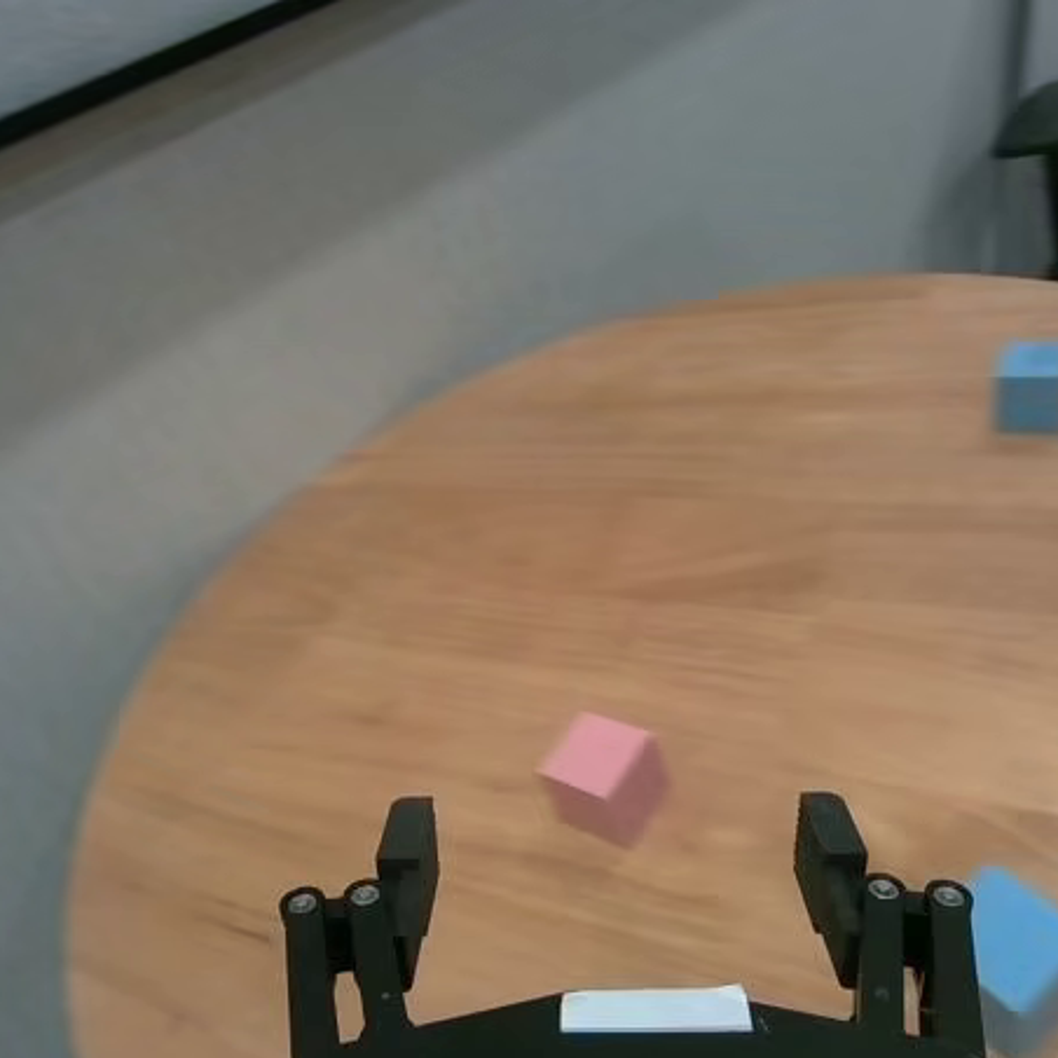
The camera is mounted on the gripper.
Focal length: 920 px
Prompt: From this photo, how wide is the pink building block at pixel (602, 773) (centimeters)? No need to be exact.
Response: Approximately 4 cm.

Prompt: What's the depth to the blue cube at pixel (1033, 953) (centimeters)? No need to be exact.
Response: It's roughly 23 cm from the lens.

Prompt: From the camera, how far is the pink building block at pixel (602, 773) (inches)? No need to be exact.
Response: 12 in from the camera.

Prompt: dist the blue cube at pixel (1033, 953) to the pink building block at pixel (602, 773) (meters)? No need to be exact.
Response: It comes to 0.14 m.

